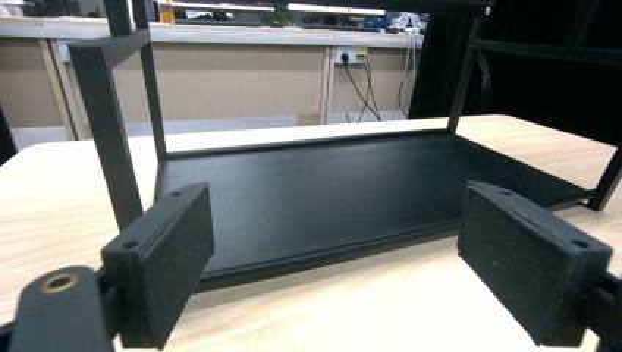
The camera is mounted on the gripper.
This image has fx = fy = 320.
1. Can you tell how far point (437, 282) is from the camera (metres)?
0.207 m.
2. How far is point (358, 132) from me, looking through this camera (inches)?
18.2 in.
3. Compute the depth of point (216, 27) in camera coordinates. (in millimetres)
1429 mm.
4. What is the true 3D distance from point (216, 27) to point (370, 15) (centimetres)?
82.4 cm.
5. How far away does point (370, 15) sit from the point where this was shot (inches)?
67.4 in.
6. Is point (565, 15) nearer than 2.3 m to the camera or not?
Yes.
